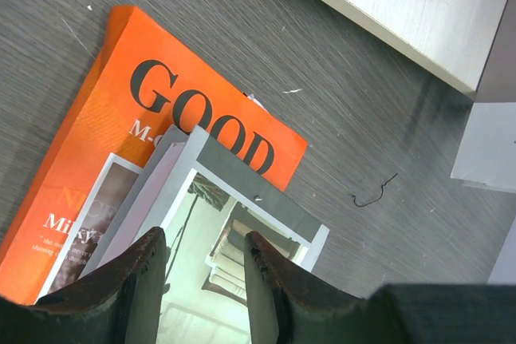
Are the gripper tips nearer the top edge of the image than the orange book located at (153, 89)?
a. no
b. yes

a. no

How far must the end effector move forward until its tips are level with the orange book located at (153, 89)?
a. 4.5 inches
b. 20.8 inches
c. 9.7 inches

a. 4.5 inches

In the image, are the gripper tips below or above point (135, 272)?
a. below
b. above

b. above

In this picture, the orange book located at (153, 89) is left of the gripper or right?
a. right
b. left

b. left

